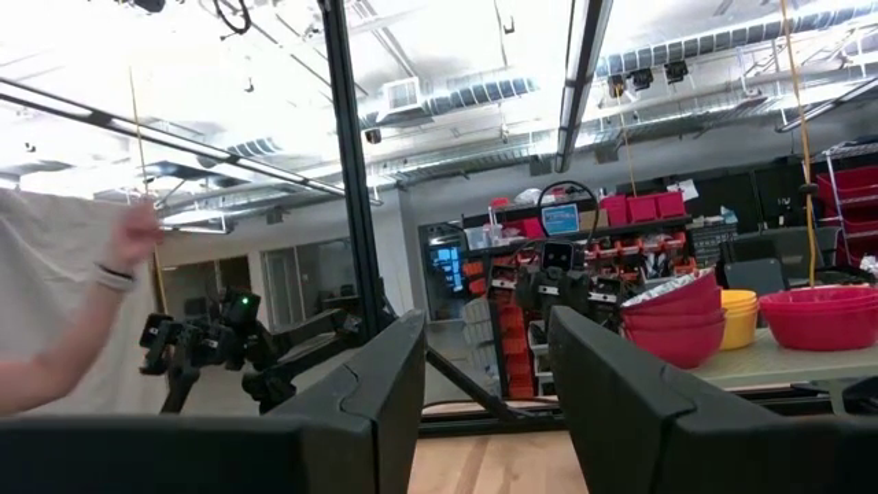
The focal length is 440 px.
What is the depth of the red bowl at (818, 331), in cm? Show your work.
True size ~ 4.5 cm
Edge pixels: (820, 312), (820, 351)
Apparent size = 351 - 312 = 39 px
Distance from the camera = focal length * true size / apparent size = 440 * 4.5 / 39 = 50.8 cm
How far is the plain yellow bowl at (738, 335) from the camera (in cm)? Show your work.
True size ~ 4.5 cm
Edge pixels: (736, 347), (742, 313)
Apparent size = sqrt((742 - 736)**2 + (347 - 313)**2) = 35 px
Distance from the camera = focal length * true size / apparent size = 440 * 4.5 / 35 = 56.6 cm
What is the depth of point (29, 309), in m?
1.769
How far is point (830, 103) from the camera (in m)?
3.860
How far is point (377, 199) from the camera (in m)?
4.968
